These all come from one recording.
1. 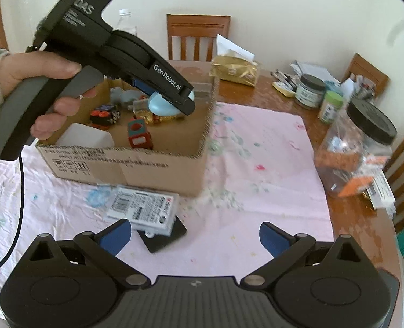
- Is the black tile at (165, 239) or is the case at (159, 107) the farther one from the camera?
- the black tile
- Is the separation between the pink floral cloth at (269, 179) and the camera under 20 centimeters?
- no
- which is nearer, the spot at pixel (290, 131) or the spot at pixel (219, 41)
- the spot at pixel (290, 131)
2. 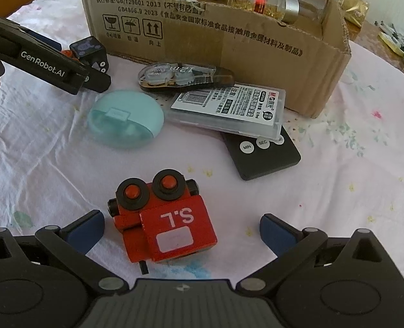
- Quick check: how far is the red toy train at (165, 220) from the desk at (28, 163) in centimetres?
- 13.0 centimeters
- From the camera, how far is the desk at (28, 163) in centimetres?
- 15.8 centimeters
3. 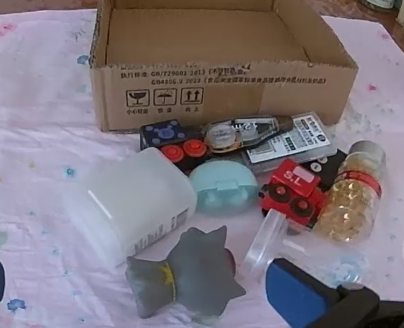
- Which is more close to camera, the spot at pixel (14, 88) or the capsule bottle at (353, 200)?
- the capsule bottle at (353, 200)
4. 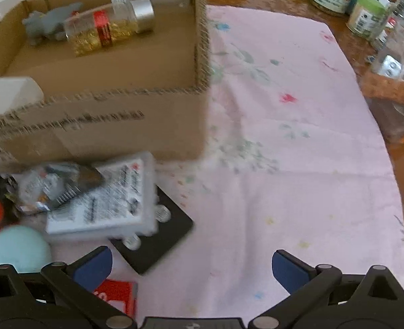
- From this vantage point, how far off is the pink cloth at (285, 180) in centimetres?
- 19.1 centimeters
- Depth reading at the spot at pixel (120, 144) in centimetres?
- 15.8 centimeters
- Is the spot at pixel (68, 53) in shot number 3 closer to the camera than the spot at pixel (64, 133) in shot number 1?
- no
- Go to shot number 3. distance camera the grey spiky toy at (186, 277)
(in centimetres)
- 24.8 centimeters
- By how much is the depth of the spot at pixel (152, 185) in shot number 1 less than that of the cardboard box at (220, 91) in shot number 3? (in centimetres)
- 10.9 centimeters
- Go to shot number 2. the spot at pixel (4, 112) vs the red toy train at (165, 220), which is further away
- the spot at pixel (4, 112)
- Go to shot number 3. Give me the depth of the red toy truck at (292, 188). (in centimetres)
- 32.1 centimeters
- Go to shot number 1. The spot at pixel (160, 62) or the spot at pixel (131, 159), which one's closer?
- the spot at pixel (160, 62)
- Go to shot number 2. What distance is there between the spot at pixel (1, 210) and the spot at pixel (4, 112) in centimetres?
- 11.3 centimeters
